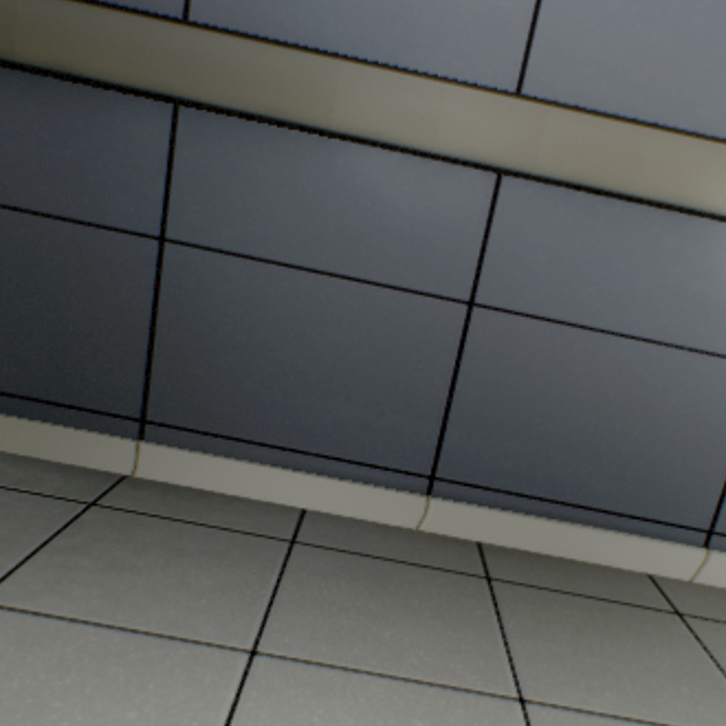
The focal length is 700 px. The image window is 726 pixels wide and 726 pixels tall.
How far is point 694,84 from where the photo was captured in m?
1.76

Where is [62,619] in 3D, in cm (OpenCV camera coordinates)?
(-53, 46, 124)

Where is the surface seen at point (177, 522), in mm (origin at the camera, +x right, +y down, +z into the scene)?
(-454, 401, 1719)

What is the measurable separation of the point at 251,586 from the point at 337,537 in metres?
0.37

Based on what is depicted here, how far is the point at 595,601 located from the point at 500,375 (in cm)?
64

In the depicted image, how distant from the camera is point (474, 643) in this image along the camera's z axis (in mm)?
1393

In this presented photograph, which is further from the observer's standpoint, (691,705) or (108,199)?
(108,199)

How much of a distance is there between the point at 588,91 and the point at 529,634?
1.30 metres

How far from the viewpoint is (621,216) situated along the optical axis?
71.6 inches

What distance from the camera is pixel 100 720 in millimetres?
1000

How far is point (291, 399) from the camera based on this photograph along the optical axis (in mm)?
1933

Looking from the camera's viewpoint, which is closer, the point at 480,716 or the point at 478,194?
the point at 480,716

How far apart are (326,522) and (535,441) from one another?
618 mm

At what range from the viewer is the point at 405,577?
164cm

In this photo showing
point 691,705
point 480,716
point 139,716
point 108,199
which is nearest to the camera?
point 139,716

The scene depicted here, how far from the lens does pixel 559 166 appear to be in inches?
68.9

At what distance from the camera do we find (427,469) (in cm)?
194

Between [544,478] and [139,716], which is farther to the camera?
[544,478]

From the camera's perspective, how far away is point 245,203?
1862 mm

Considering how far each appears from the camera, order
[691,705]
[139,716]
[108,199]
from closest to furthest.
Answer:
[139,716] < [691,705] < [108,199]

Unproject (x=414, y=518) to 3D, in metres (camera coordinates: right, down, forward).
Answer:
(0.15, 0.45, 1.95)

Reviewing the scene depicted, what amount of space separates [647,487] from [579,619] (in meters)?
0.51

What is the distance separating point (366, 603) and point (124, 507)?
680 mm
